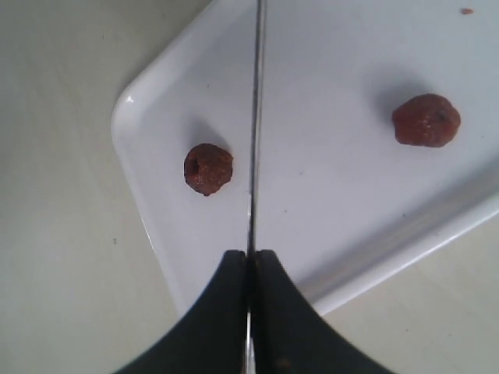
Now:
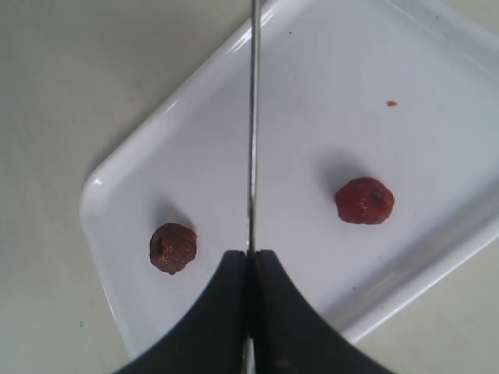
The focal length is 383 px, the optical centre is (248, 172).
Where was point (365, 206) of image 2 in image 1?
[428, 125]
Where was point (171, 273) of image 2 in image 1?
[206, 195]
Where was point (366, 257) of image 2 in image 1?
[420, 183]
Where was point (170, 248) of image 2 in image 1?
[206, 168]
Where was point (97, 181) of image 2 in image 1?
[129, 99]
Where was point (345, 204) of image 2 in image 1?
[403, 124]
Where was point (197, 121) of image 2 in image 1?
[236, 34]
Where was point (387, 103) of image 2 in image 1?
[462, 11]
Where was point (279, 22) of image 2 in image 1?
out of view
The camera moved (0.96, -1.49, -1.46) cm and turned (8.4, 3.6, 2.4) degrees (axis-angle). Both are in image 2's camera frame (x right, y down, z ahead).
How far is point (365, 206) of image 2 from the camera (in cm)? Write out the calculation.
Match in image 1: (428, 125)
Lens distortion: small
Corrected for the turn = (428, 125) rotated by (-8.4, -3.6, -2.4) degrees = (397, 175)
Shift in x = 397 - 365 = 32 px
Pixels from centre = 397 - 248 = 149 px
Depth = (focal length × move right - pixels from centre × move ahead) / shift = (383 × 0.96 - 149 × (-1.46)) / 32 = (367.68 - (-217.54)) / 32 = 585.22 / 32 = 18.3 cm
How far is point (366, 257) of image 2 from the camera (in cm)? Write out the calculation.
Match in image 1: (420, 183)
Lens distortion: small
Corrected for the turn = (420, 183) rotated by (-8.4, -3.6, -2.4) degrees = (395, 232)
Shift in x = 395 - 366 = 29 px
Pixels from centre = 395 - 248 = 147 px
Depth = (focal length × move right - pixels from centre × move ahead) / shift = (383 × 0.96 - 147 × (-1.46)) / 29 = (367.68 - (-214.62)) / 29 = 582.3 / 29 = 20.1 cm
